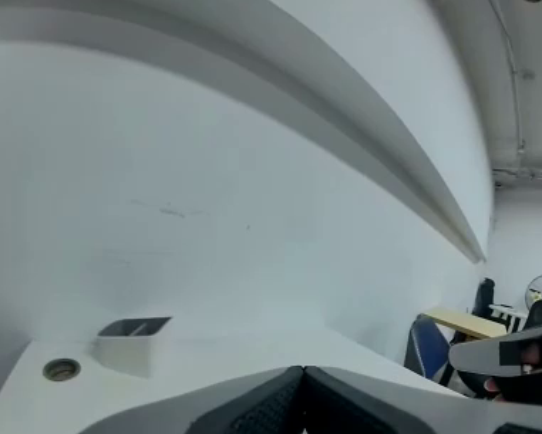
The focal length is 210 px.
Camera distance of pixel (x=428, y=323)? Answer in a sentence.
In this image, the depth of pixel (x=428, y=323) is roughly 643 millimetres.

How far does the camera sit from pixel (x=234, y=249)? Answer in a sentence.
Along the camera's viewing axis, pixel (x=234, y=249) is 436 millimetres out.

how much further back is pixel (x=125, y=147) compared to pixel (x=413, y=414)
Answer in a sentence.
From the camera, pixel (x=125, y=147) is more distant than pixel (x=413, y=414) by 287 millimetres.

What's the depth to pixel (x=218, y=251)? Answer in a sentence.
The estimated depth of pixel (x=218, y=251) from the camera is 419 millimetres.

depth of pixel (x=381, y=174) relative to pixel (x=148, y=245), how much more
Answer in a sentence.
The difference in camera distance, pixel (x=381, y=174) minus pixel (x=148, y=245), is 354 millimetres.

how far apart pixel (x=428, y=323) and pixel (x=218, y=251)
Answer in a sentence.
Pixel (x=428, y=323) and pixel (x=218, y=251) are 843 millimetres apart.

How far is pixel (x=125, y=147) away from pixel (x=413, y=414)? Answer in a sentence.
The direct distance between pixel (x=125, y=147) and pixel (x=413, y=414) works out to 442 millimetres.

